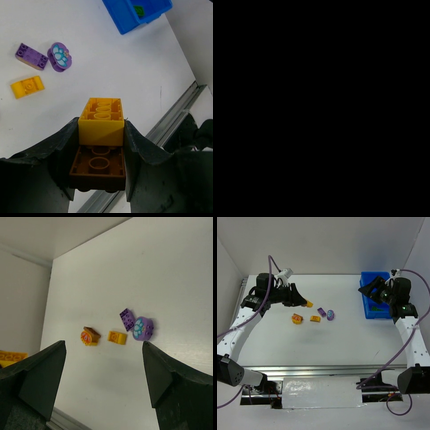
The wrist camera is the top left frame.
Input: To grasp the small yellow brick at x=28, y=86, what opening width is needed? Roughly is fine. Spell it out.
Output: three centimetres
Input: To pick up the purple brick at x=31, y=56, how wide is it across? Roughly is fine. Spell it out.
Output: three centimetres
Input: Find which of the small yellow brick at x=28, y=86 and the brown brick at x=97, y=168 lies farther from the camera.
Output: the small yellow brick
